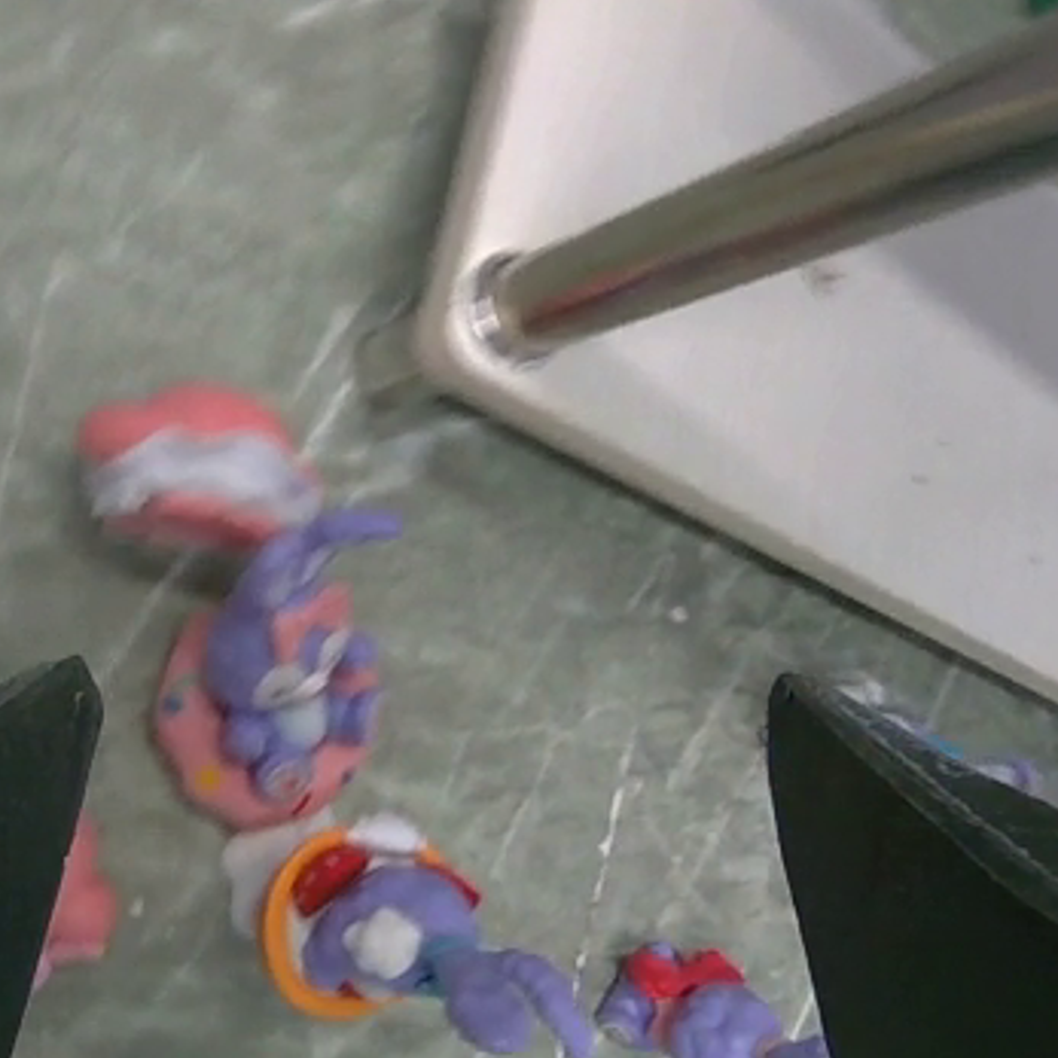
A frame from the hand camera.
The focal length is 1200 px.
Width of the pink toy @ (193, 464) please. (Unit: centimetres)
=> 5.0
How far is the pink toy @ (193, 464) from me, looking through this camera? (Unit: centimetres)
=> 25.9
